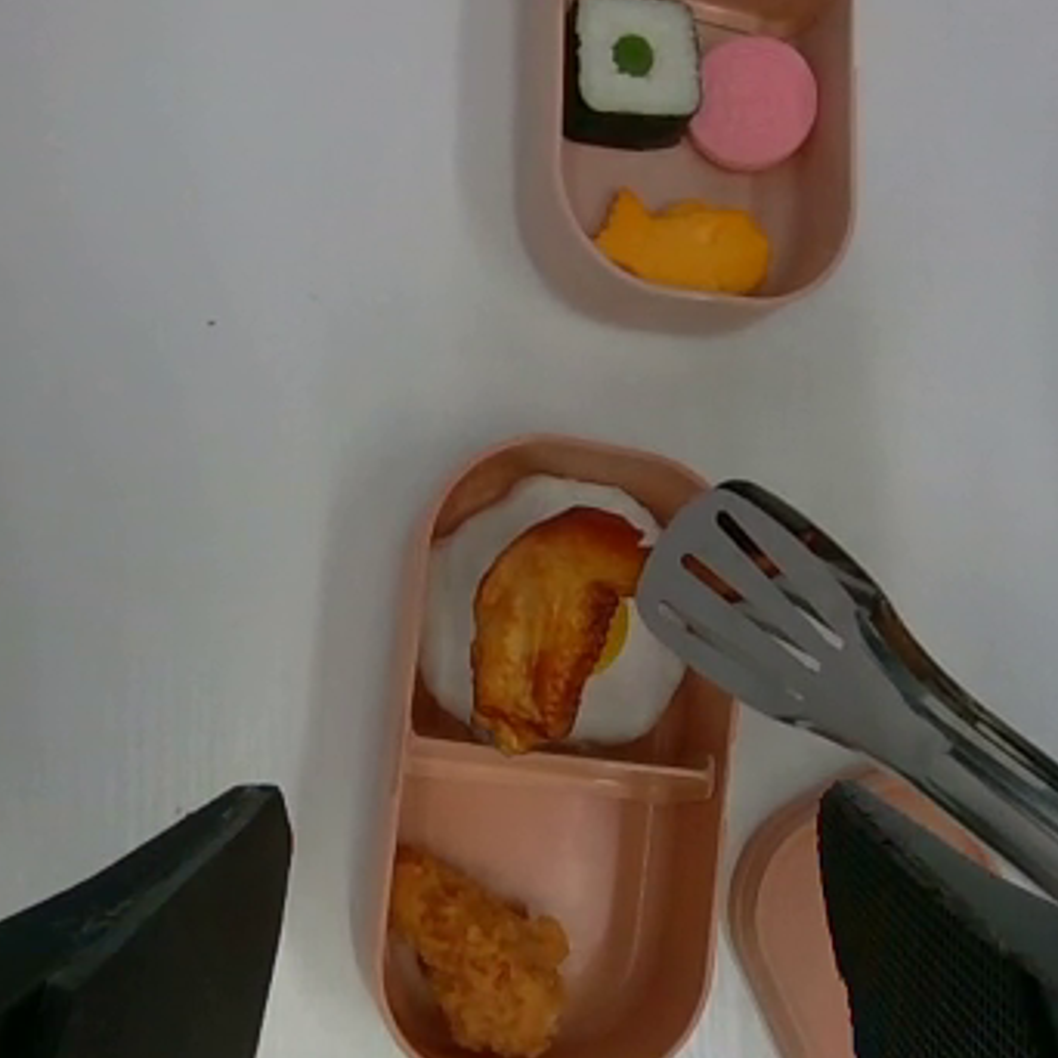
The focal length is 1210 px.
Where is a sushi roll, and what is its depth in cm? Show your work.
Location: (632, 44)
Edge pixels: (567, 71), (697, 71)
Size in pixels = 697 − 567 = 130 px
Real size ≈ 4.1 cm
Depth = focal length × real size ÷ size in pixels = 1210 × 4.1 ÷ 130 = 38.2 cm
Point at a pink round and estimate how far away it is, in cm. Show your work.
Location: (756, 85)
Edge pixels: (753, 38), (753, 171)
Size in pixels = 171 − 38 = 133 px
Real size ≈ 4.3 cm
Depth = focal length × real size ÷ size in pixels = 1210 × 4.3 ÷ 133 = 39.1 cm
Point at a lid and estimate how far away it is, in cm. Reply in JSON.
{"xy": [784, 948], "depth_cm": 40.5}
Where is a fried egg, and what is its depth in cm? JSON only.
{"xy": [632, 685], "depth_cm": 38.8}
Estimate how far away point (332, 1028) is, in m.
0.369
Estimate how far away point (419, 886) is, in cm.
35.7
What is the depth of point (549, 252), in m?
0.387
